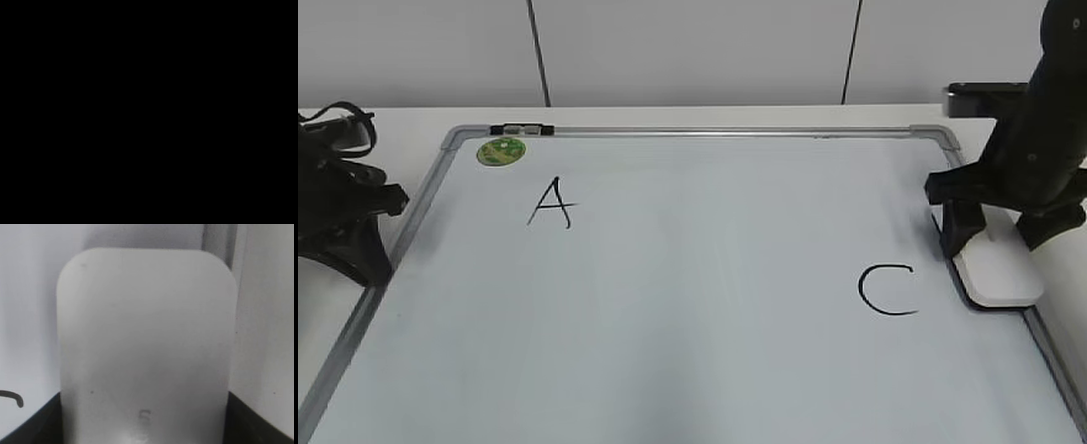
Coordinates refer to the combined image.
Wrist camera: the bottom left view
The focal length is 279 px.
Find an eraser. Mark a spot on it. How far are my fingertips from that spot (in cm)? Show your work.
Where the fingertips would meet: at (142, 409), depth ≈ 12.1 cm
Eraser: at (144, 355), depth ≈ 9.5 cm
Forward = object depth − fingertip depth = 9.5 − 12.1 = -2.6 cm
Right of the fingertips ≈ 0.1 cm
Down from the fingertips ≈ -2.4 cm
Straight-line distance = √(forward² + right² + down²) = √((-2.6)² + 0.1² + (-2.4)²) = 3.5 cm
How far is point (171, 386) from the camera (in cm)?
9.8
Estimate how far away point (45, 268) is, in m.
0.13
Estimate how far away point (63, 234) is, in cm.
12.4
